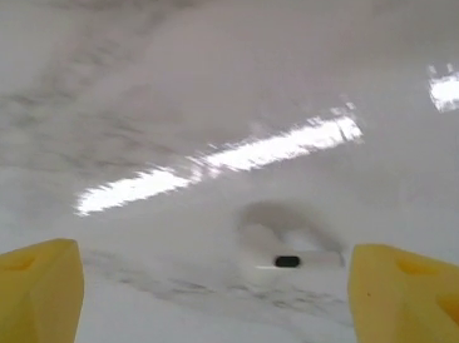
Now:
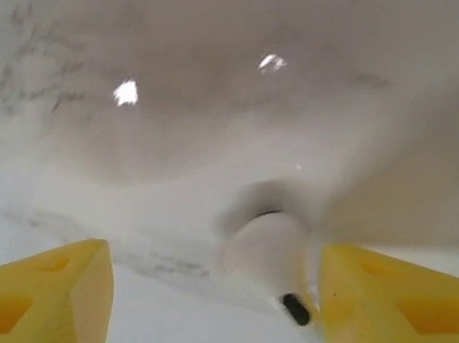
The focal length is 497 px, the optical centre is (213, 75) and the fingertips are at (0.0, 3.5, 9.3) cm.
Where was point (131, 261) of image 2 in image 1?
[152, 286]
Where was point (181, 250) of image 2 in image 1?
[190, 273]
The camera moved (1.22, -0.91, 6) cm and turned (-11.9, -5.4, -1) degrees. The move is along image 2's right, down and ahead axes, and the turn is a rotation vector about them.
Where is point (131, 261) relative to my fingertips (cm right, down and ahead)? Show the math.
Match in image 1: (152, 286)
Lens distortion: small
With the camera's turn undone = (152, 286) rotated by (11.9, 5.4, 1) degrees = (199, 171)
Parallax in y = 171 − 261 = -90 px
Pixels from centre = 171 − 75 = 96 px
Depth = (focal length × move down − pixels from centre × move ahead) / parallax = (497 × (-0.91) − 96 × 6) / (-90) = (-452.27 − 576) / (-90) = -1028.27 / (-90) = 11.4 cm
Right of the camera = (x − centre x) × depth / focal length = (131 − 213) × 11.4 / 497 = -1.9 cm
Down from the camera = (y − centre y) × depth / focal length = (261 − 75) × 11.4 / 497 = 4.3 cm
Offset = (right, down, depth) − fingertips = (-1.9, 4.3, 11.4) − (0.0, 3.5, 9.3) = (-1.9, 0.8, 2.1) cm
If I closed now, would that point be between the fingertips? no
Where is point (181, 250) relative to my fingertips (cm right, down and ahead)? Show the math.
Match in image 1: (190, 273)
Lens distortion: small
With the camera's turn undone = (190, 273) rotated by (11.9, 5.4, 1) degrees = (235, 161)
Parallax in y = 161 − 250 = -89 px
Pixels from centre = 161 − 75 = 86 px
Depth = (focal length × move down − pixels from centre × move ahead) / parallax = (497 × (-0.91) − 86 × 6) / (-89) = (-452.27 − 516) / (-89) = -968.27 / (-89) = 10.9 cm
Right of the camera = (x − centre x) × depth / focal length = (181 − 213) × 10.9 / 497 = -0.7 cm
Down from the camera = (y − centre y) × depth / focal length = (250 − 75) × 10.9 / 497 = 3.8 cm
Offset = (right, down, depth) − fingertips = (-0.7, 3.8, 10.9) − (0.0, 3.5, 9.3) = (-0.7, 0.3, 1.6) cm
If I closed now, would that point be between the fingertips? maybe
